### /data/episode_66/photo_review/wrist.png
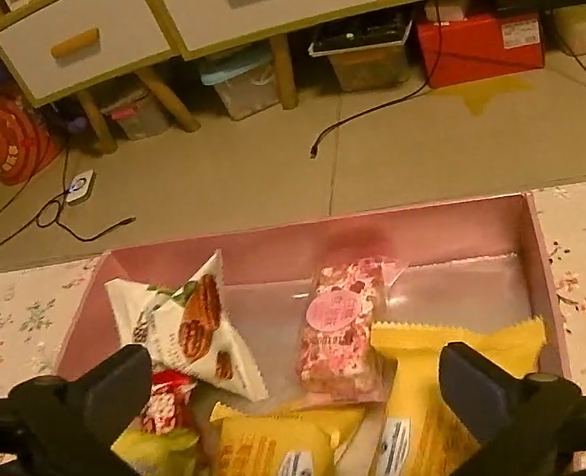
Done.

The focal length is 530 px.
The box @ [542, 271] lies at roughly 211 millimetres from the camera.
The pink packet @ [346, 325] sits 239 millimetres from the camera.
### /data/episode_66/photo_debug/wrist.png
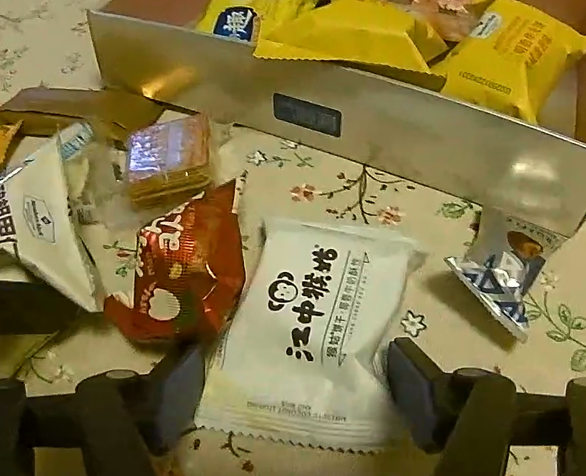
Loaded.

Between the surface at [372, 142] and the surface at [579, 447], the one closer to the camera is the surface at [579, 447].
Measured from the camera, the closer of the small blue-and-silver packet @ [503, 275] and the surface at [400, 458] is the surface at [400, 458].
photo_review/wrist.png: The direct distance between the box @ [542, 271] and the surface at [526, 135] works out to 662 millimetres.
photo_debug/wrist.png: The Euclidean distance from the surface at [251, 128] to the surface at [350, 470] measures 160 millimetres.
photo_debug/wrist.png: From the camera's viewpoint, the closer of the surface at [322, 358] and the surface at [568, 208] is the surface at [322, 358].
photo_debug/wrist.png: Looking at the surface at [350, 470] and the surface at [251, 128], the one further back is the surface at [251, 128].
